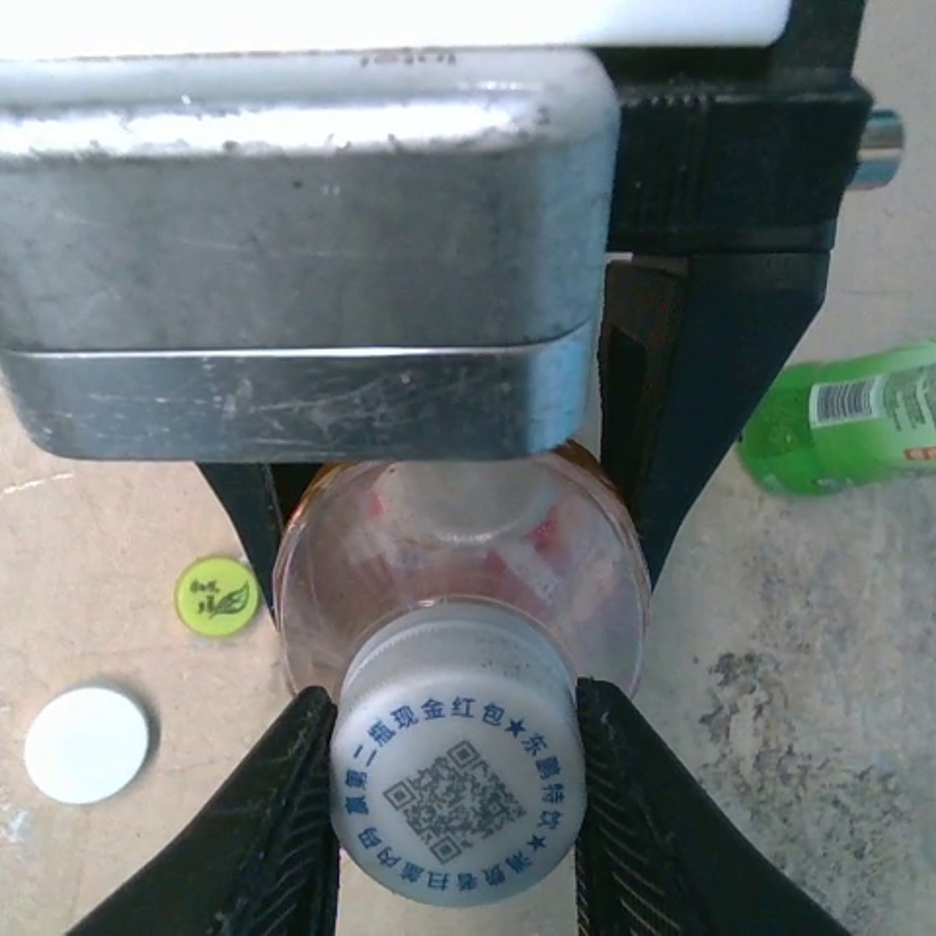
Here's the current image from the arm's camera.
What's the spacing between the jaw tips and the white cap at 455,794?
My estimate: 0.5 inches.
